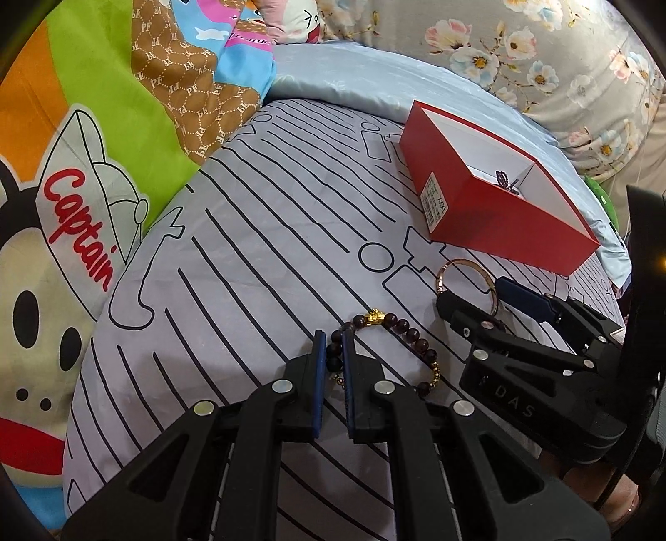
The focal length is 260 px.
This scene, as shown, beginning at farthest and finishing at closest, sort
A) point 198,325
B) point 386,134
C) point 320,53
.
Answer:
1. point 320,53
2. point 386,134
3. point 198,325

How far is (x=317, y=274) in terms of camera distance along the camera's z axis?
152mm

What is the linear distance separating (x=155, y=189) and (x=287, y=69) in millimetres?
332

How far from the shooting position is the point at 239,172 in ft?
0.631

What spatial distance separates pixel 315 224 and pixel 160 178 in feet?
0.427

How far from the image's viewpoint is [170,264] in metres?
0.133

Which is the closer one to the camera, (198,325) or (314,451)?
(314,451)

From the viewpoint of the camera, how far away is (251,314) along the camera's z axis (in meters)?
0.129

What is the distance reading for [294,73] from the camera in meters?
0.313

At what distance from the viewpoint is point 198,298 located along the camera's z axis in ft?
0.415

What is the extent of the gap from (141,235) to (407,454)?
0.201 meters

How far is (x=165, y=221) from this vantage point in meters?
0.152

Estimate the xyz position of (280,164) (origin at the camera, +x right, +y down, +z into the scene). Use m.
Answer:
(-0.046, -0.094, 0.210)

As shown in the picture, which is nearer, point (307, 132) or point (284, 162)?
point (284, 162)

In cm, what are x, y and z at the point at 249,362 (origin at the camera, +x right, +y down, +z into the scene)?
(-4.1, 4.5, 11.5)

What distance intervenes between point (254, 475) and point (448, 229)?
0.193 m

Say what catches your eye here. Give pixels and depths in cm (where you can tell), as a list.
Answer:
- dark bead bracelet (410, 333)
- red box (500, 208): 15.8 cm
- striped bedsheet (250, 250): 15.2 cm

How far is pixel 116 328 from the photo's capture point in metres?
0.104
